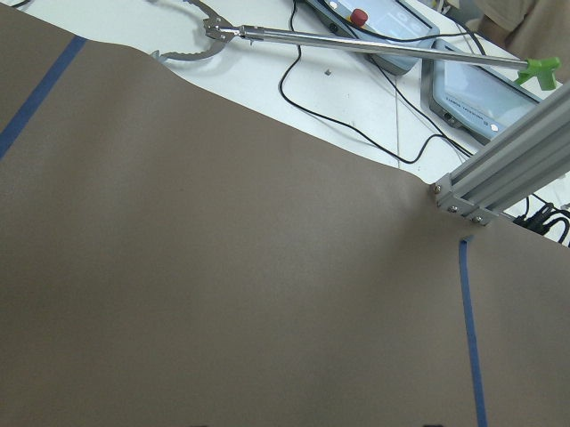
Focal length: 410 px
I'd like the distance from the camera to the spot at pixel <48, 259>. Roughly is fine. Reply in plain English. The spot at pixel <48, 259> is at a depth of 26 centimeters.
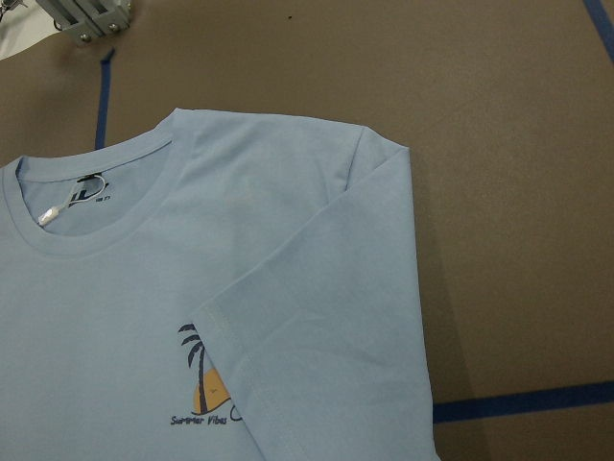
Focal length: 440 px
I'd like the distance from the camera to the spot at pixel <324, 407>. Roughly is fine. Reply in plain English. The spot at pixel <324, 407> is at a depth of 25 centimeters.
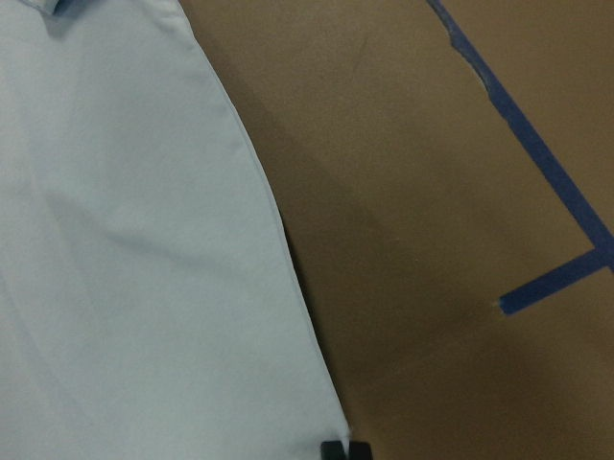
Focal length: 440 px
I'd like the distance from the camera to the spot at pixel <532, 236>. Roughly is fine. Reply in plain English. The spot at pixel <532, 236> is at a depth of 23 centimeters.
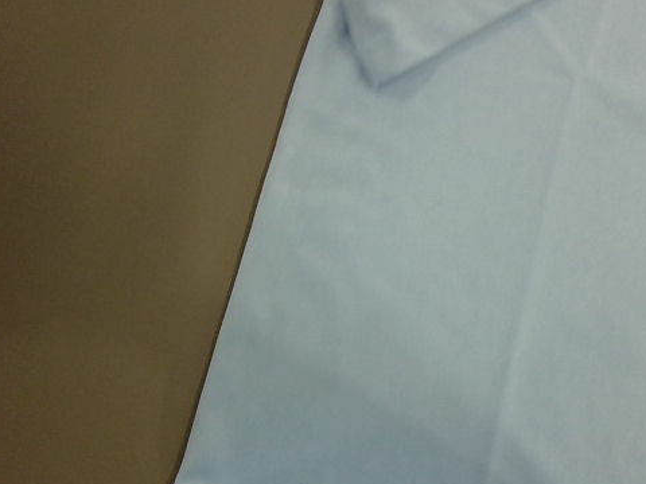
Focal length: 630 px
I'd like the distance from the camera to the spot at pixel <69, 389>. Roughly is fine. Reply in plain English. The spot at pixel <69, 389> is at a depth of 26 centimeters.
